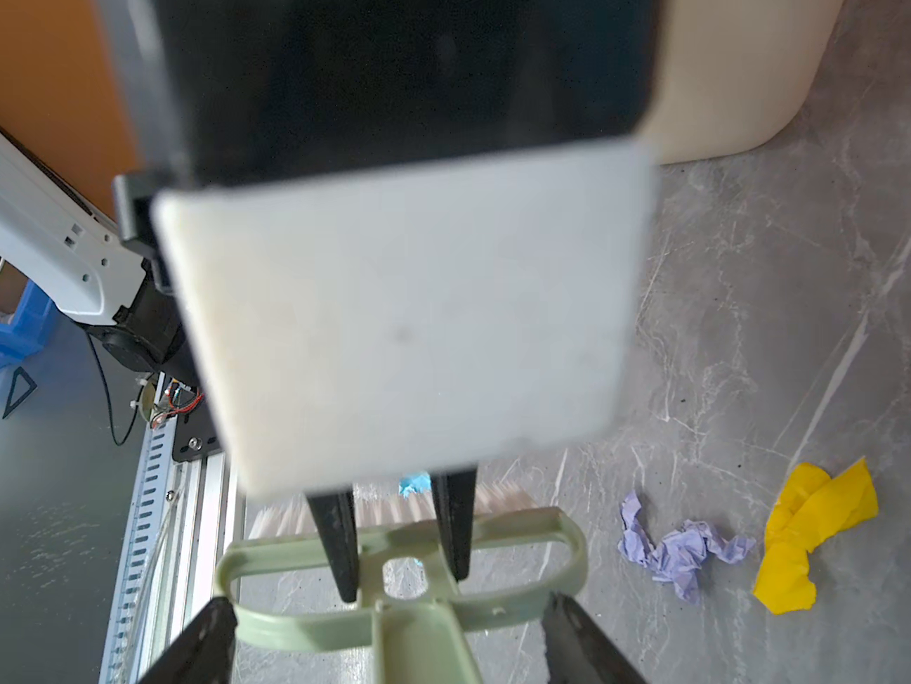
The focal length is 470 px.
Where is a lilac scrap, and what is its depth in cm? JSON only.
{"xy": [673, 561], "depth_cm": 26.8}
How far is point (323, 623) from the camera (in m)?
0.108
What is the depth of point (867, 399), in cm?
27.7
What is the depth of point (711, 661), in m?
0.256
